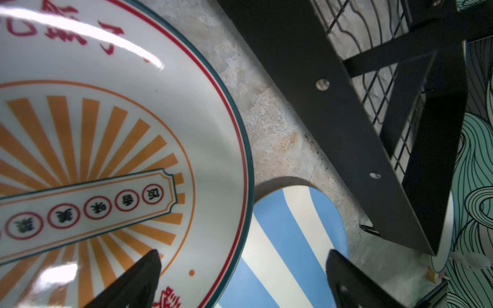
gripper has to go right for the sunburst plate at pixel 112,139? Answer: Nope.
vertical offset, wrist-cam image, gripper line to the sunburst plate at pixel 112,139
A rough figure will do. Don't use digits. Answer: Five centimetres up.
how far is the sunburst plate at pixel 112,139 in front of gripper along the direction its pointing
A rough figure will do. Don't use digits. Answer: Three centimetres.
